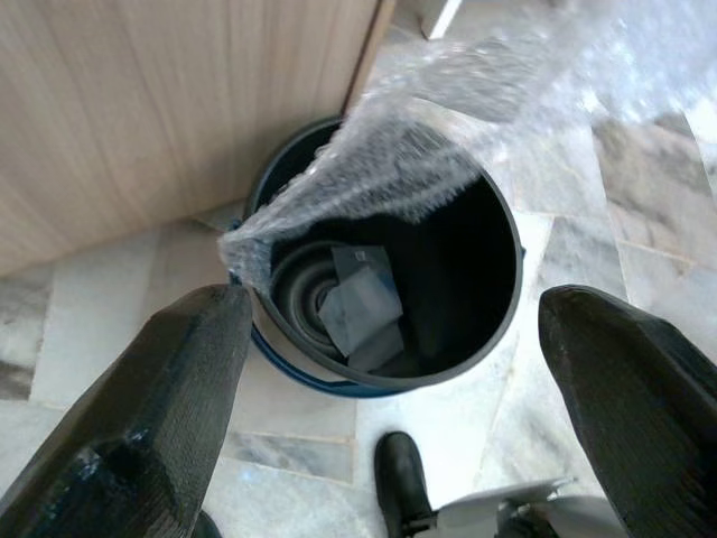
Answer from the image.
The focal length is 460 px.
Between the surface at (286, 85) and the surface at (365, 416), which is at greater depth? the surface at (365, 416)
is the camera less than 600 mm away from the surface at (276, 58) yes
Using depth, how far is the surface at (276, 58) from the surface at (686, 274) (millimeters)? around 917 mm
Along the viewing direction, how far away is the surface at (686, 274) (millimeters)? around 914 mm
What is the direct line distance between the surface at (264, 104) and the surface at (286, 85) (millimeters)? around 29 mm
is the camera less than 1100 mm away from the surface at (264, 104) yes
